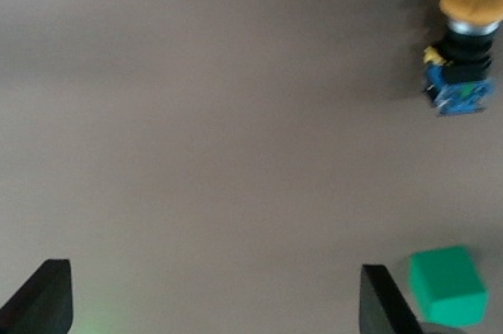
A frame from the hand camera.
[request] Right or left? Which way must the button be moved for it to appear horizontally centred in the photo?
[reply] left
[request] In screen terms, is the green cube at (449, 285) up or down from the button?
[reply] down
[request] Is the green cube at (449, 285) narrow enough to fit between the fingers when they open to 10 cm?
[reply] Yes
